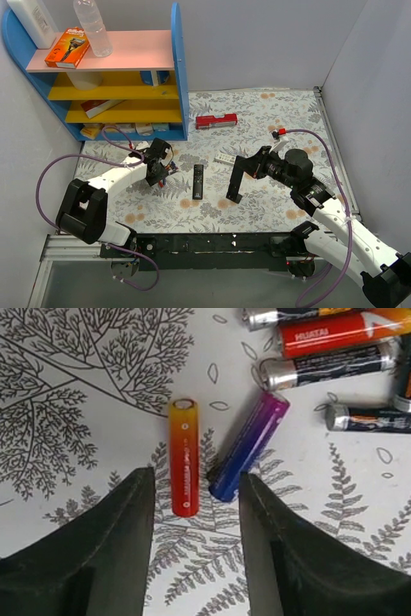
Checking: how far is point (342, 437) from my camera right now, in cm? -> 17.6 cm
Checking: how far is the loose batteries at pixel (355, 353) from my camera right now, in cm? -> 15.3 cm
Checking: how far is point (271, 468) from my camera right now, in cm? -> 18.0 cm
